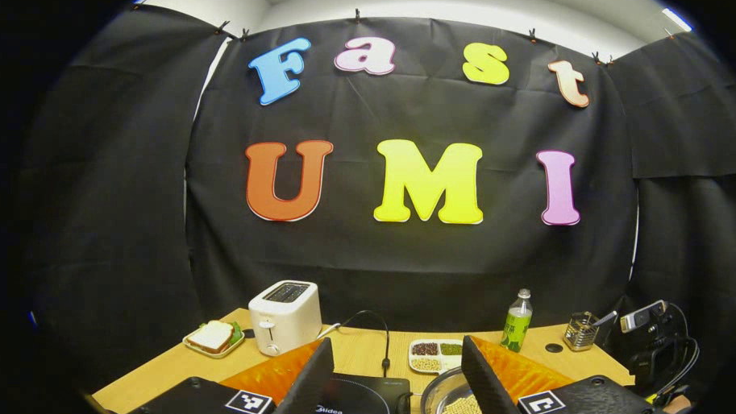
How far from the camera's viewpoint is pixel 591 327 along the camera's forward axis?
0.376 m

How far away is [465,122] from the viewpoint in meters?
0.778

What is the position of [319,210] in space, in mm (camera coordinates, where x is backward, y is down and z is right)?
(-808, 11, -154)

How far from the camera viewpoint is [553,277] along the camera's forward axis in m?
0.657

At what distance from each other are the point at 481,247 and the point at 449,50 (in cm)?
85.4

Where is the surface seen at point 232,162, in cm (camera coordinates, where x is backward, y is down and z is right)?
(-83.0, -19.1, -49.3)

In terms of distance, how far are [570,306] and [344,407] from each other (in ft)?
2.655

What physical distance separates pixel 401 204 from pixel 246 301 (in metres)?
0.674

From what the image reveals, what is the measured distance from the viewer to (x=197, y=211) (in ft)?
2.673

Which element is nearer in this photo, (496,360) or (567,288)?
(496,360)

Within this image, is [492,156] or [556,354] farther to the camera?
[492,156]

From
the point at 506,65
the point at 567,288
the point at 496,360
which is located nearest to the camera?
the point at 496,360

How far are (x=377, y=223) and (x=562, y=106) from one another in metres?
0.869

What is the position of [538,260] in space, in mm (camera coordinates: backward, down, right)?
(-689, 191, 555)

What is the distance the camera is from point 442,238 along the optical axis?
0.770 metres

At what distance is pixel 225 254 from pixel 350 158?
0.582 meters

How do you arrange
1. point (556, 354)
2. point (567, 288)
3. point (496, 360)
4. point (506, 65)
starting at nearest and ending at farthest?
point (496, 360)
point (556, 354)
point (567, 288)
point (506, 65)

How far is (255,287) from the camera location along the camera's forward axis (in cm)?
80.2

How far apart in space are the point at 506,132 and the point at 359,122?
49.7cm

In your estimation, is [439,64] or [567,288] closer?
[567,288]

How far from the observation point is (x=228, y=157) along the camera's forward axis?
2.725ft

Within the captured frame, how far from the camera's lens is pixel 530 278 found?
687mm

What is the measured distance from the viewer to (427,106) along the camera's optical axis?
2.594ft
